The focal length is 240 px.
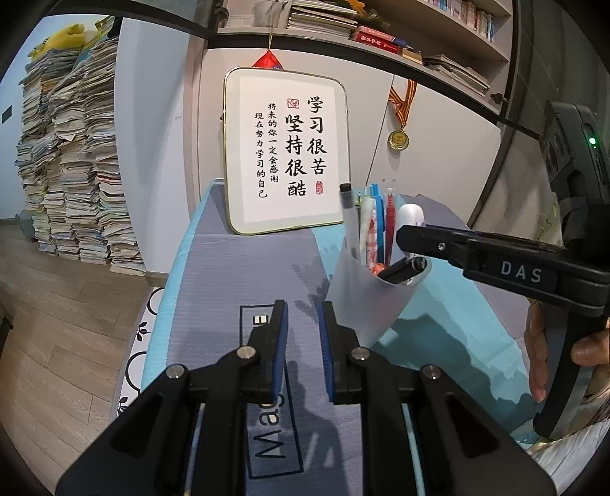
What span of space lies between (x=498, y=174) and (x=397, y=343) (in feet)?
3.149

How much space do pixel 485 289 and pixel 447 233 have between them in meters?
0.291

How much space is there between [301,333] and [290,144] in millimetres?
243

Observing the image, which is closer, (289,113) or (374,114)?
(289,113)

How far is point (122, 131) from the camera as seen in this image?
1.413 ft

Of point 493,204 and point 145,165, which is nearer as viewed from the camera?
point 145,165

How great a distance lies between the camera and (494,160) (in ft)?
2.165

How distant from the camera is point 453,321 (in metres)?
0.242

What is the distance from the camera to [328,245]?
0.321m

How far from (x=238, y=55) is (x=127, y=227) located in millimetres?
716

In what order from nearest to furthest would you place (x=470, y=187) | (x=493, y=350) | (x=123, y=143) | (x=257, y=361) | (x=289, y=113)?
(x=257, y=361)
(x=493, y=350)
(x=289, y=113)
(x=123, y=143)
(x=470, y=187)

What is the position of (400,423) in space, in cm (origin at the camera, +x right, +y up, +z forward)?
(2.4, -4.5, 4.4)

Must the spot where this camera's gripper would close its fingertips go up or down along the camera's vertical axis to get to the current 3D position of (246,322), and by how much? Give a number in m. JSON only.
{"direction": "down", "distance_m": 0.034}

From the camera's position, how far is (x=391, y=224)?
190 mm

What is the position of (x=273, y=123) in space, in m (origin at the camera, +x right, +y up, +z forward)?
(-0.045, 0.171, 0.283)

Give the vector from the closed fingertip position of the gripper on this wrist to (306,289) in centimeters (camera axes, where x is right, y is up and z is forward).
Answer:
(0.0, -0.9, 12.3)

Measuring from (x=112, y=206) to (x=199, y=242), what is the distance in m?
0.716

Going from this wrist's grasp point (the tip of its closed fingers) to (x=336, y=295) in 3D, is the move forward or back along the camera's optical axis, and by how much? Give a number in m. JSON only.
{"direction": "forward", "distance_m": 0.058}

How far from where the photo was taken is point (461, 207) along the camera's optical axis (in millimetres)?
791

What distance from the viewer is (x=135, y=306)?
705mm

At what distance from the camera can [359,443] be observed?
0.129m

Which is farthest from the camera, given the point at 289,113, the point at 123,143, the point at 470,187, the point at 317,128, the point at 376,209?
the point at 470,187

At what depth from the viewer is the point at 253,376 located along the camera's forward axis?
6.8 centimetres

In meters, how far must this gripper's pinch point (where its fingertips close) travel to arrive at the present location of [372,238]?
0.082

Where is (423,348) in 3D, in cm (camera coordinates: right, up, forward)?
(12.4, -10.5, 20.9)

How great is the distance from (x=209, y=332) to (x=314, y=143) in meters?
0.280

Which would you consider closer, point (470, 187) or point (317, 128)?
point (317, 128)
